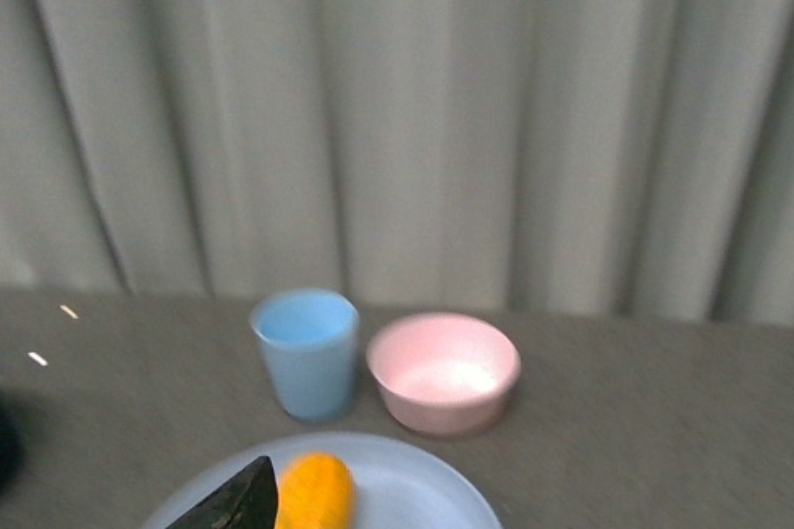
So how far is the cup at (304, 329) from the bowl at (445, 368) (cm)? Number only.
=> 12.7
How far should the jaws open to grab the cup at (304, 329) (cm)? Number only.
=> 6.9
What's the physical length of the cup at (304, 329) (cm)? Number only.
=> 10.5
